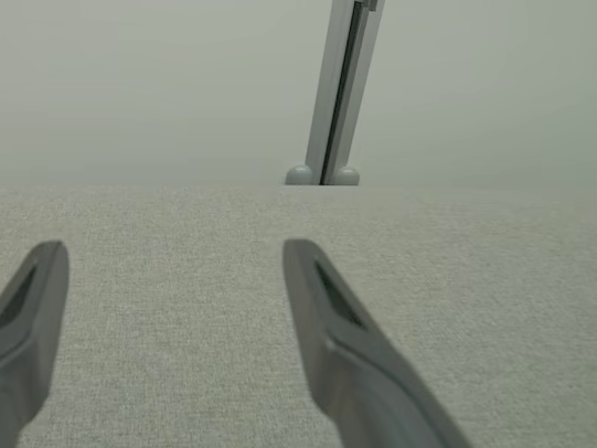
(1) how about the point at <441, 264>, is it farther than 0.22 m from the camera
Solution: Yep.
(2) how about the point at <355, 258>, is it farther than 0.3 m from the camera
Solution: Yep.
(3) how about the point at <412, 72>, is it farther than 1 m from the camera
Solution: Nope.
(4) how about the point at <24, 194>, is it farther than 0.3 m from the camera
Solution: Yep.
